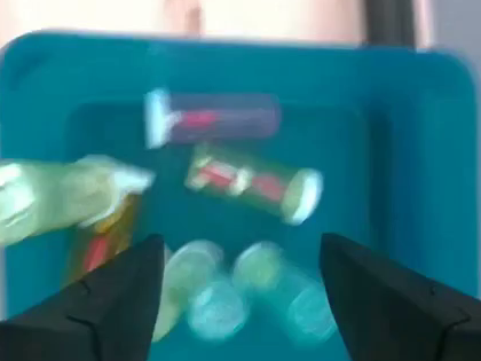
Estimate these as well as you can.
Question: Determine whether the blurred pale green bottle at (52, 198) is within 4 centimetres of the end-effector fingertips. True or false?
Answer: False.

